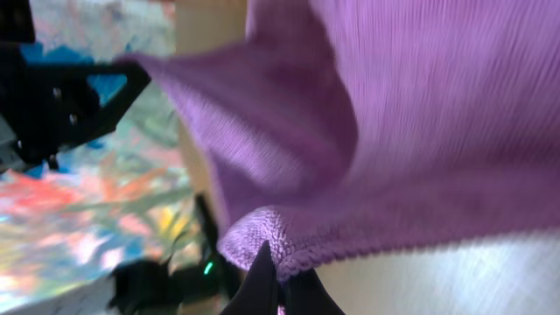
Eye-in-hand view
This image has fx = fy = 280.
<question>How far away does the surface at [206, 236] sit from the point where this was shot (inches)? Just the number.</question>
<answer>21</answer>
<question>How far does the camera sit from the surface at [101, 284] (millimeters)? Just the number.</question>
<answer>403</answer>
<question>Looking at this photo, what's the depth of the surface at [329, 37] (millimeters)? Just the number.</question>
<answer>191</answer>
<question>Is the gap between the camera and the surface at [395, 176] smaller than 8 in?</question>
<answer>Yep</answer>
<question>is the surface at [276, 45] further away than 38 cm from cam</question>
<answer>Nope</answer>
